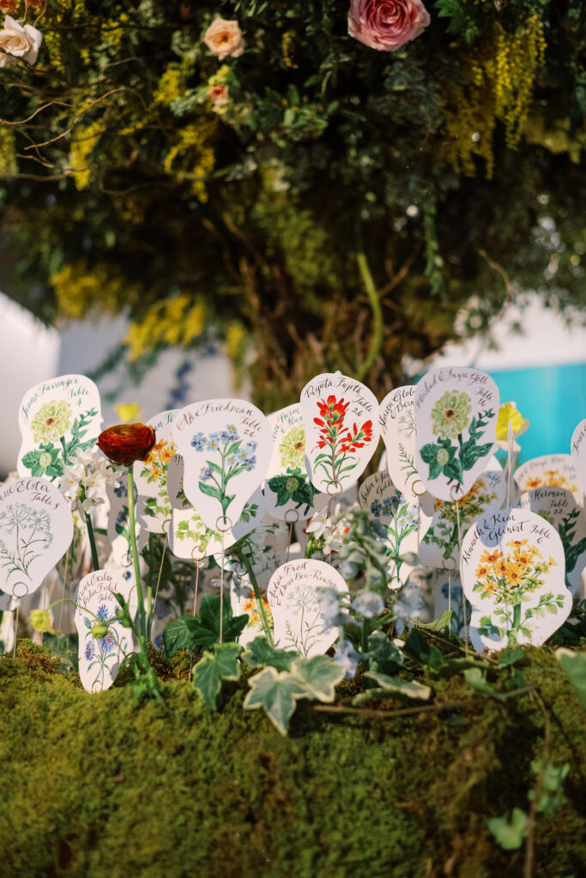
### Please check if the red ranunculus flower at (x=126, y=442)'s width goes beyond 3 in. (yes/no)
No

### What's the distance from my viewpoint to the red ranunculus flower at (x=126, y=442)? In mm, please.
684 mm

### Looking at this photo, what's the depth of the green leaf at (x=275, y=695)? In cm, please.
61.3 cm

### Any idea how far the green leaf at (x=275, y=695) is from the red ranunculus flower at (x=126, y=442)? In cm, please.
20.3 cm

